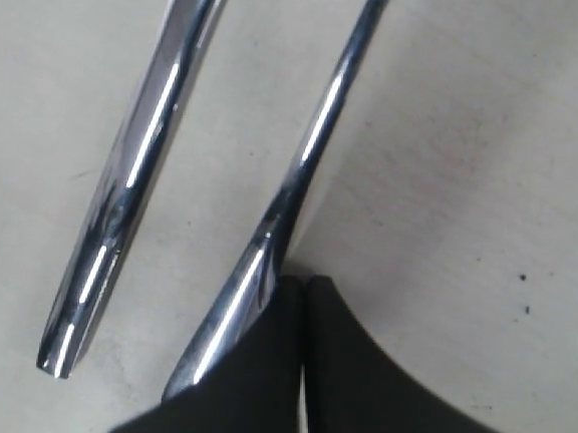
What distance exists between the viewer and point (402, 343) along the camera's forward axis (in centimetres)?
12.6

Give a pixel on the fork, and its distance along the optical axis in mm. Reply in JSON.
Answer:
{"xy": [322, 138], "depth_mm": 112}

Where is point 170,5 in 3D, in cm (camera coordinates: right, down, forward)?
(-2.6, -4.6, 10.5)

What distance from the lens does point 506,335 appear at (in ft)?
0.405

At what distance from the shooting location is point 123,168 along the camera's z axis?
118 mm

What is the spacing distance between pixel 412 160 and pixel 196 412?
0.073 meters

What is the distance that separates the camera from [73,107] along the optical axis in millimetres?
114

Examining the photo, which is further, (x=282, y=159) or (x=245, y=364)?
(x=282, y=159)

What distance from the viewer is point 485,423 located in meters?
0.131

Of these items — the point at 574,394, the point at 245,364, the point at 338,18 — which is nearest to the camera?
the point at 245,364

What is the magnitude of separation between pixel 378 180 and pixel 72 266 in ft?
0.259

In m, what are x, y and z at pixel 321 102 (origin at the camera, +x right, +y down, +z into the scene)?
(0.007, -0.026, 0.110)

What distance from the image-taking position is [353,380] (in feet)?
0.242

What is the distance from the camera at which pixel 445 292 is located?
12.1 cm

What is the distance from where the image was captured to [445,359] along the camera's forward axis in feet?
0.415

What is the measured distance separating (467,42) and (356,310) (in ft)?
0.220

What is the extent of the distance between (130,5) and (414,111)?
0.066 metres

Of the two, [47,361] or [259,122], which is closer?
[259,122]
